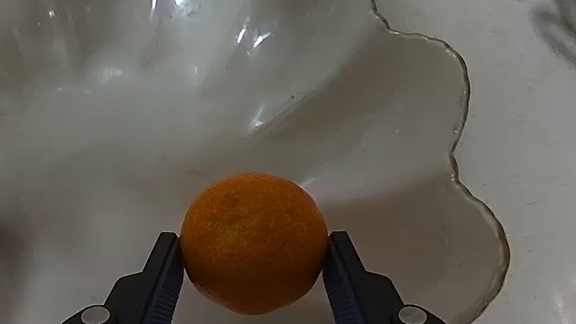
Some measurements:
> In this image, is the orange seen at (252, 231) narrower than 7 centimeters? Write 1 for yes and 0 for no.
1
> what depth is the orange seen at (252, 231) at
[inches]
4.0 inches
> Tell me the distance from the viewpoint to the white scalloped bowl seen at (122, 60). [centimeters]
18.5 centimeters
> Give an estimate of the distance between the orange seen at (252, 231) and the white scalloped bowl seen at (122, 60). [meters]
0.123 meters
